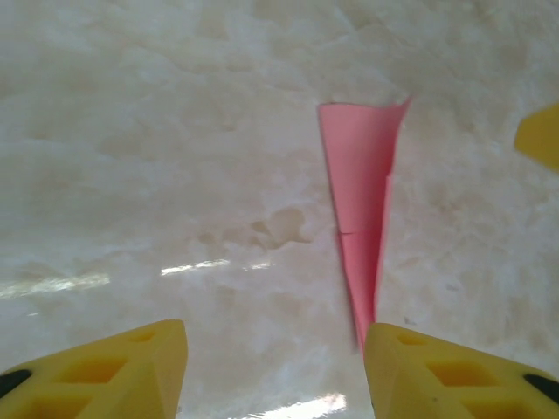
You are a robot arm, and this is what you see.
gripper tip distance to the paper plane at (360,210) (centimeters) = 19
